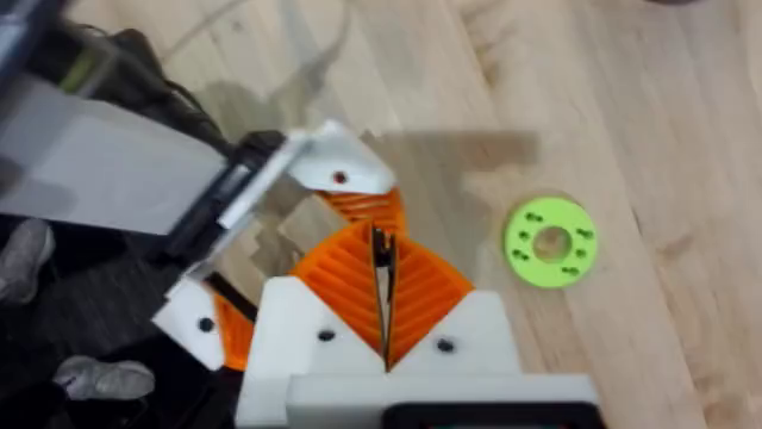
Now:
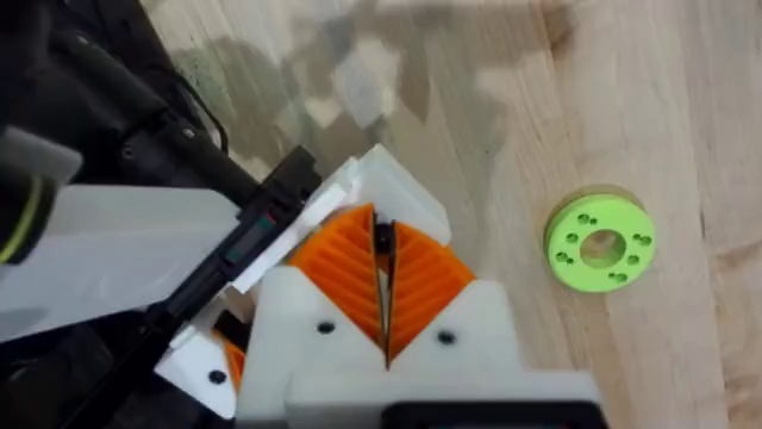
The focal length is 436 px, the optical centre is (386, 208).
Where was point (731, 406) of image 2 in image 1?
[706, 407]
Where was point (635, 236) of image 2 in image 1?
[578, 231]
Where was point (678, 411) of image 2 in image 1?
[654, 414]
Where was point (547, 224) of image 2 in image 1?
[501, 225]
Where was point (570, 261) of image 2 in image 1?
[526, 258]
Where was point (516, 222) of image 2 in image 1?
[474, 227]
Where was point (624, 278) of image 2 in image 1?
[576, 272]
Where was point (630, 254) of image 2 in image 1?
[577, 248]
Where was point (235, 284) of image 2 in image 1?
[222, 221]
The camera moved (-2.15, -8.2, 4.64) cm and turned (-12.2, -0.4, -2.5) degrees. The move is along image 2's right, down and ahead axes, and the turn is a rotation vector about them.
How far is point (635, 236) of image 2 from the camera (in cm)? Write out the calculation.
In image 1: (578, 231)
Lens distortion: small
With the camera's turn undone = (578, 231) rotated by (12.2, 0.4, 2.5) degrees = (584, 146)
Parallax in y = 146 - 236 = -90 px
Pixels from centre = 146 - 208 = -62 px
Depth = (focal length × move down - pixels from centre × move ahead) / parallax = (436 × (-8.2) - (-62) × 4.64) / (-90) = (-3575.2 - (-287.68)) / (-90) = -3287.52 / (-90) = 36.5 cm
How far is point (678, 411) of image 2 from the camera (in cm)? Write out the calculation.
In image 1: (654, 414)
Lens distortion: small
With the camera's turn undone = (654, 414) rotated by (12.2, 0.4, 2.5) degrees = (631, 320)
Parallax in y = 320 - 411 = -91 px
Pixels from centre = 320 - 208 = 112 px
Depth = (focal length × move down - pixels from centre × move ahead) / parallax = (436 × (-8.2) - 112 × 4.64) / (-91) = (-3575.2 - 519.68) / (-91) = -4094.88 / (-91) = 45.0 cm
